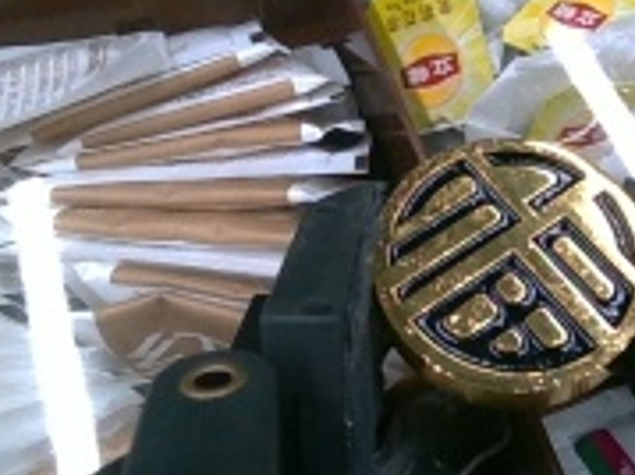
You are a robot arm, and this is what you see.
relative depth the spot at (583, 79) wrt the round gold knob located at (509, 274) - 44mm.
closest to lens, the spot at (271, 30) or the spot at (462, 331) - The spot at (462, 331).
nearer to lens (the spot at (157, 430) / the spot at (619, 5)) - The spot at (157, 430).
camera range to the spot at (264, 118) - 157mm.
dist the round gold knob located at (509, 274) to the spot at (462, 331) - 9mm.
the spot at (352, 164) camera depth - 148mm.
